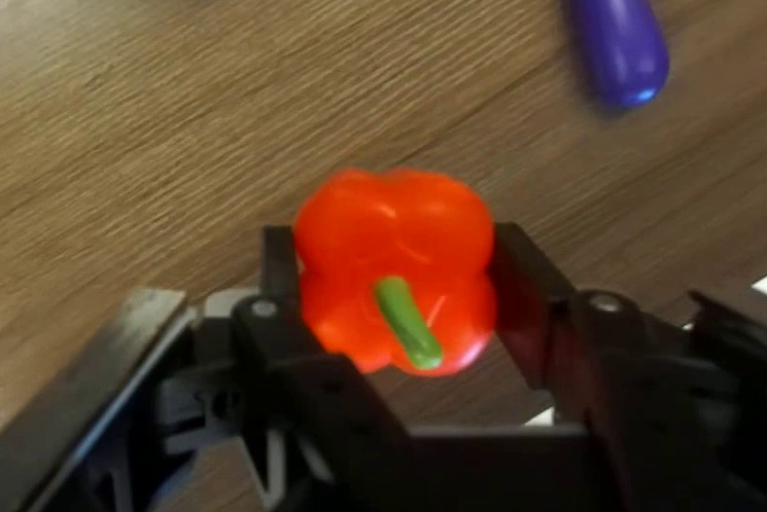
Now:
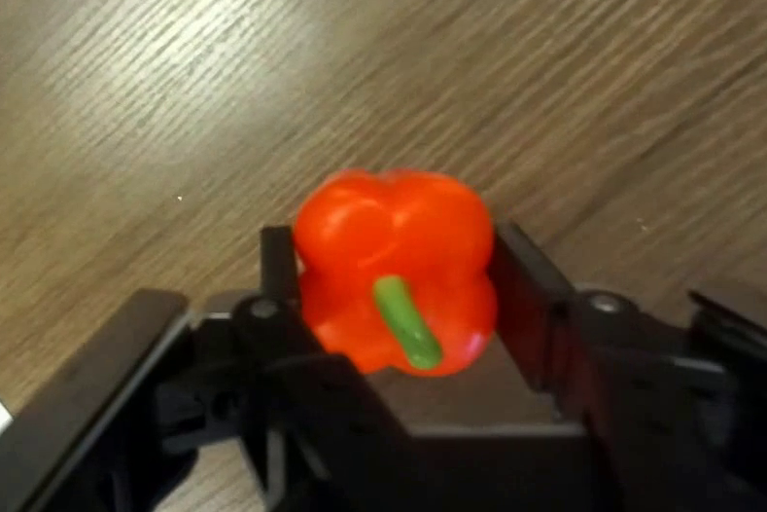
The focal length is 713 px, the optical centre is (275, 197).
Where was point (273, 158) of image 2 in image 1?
[126, 159]
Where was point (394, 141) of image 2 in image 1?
[210, 162]
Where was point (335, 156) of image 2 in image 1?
[170, 165]
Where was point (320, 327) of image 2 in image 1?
moved
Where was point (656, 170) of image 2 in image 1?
hidden
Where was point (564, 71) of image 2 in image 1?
[320, 137]
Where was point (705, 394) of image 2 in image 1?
on the gripper
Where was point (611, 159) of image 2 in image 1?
hidden
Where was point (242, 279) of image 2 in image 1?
[90, 239]
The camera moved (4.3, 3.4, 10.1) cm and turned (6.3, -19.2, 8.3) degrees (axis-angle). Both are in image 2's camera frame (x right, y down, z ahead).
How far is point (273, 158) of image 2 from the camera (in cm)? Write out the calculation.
In image 1: (126, 159)
Lens distortion: small
With the camera's turn undone = (126, 159) rotated by (-6.3, 19.2, -8.3) degrees = (369, 242)
Parallax in x = 369 - 273 = 96 px
Pixels from centre = 369 - 275 = 94 px
Depth = (focal length * move right - pixels from centre * move ahead) / parallax = (713 * 4.3 - 94 * 10.1) / 96 = (3065.9 - 949.4) / 96 = 2116.5 / 96 = 22.0 cm
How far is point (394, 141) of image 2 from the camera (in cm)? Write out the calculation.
In image 1: (210, 162)
Lens distortion: small
With the camera's turn undone = (210, 162) rotated by (-6.3, 19.2, -8.3) degrees = (453, 233)
Parallax in y = 233 - 141 = 92 px
Pixels from centre = 233 - 197 = 36 px
Depth = (focal length * move down - pixels from centre * move ahead) / parallax = (713 * 3.4 - 36 * 10.1) / 92 = (2424.2 - 363.6) / 92 = 2060.6 / 92 = 22.4 cm
